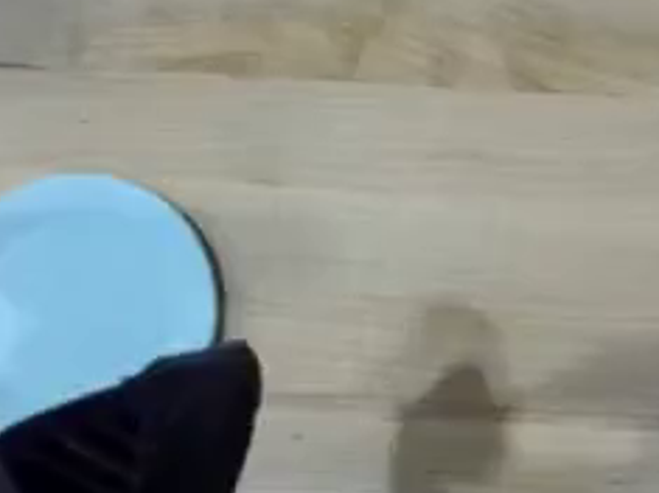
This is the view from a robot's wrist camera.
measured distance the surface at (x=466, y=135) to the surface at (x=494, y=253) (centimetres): 5.1
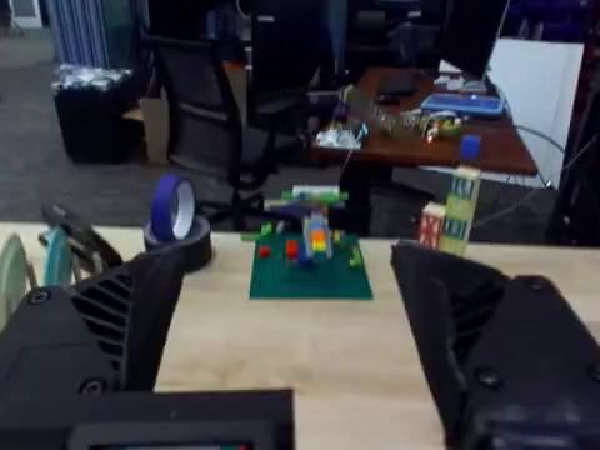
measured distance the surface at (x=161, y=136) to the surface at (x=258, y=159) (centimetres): 148.8
